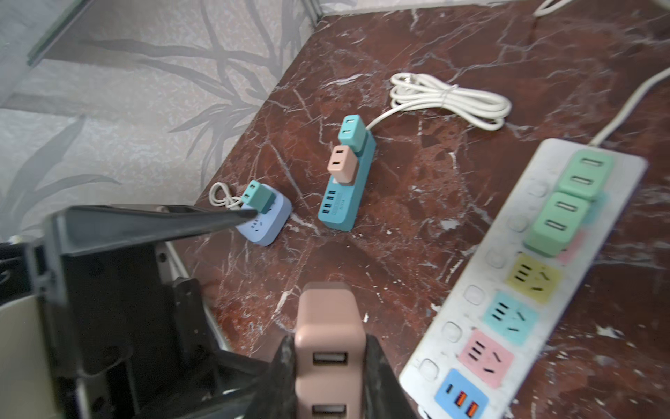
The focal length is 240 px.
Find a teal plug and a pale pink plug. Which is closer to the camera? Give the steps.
Teal plug: at (257, 197), depth ≈ 40.4 cm
Pale pink plug: at (343, 164), depth ≈ 33.0 cm
Depths: 33.0 < 40.4
Answer: pale pink plug
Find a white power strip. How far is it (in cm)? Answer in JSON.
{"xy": [466, 344], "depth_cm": 23.1}
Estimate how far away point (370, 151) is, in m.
0.398
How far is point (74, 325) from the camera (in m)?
0.102
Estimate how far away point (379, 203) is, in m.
0.367
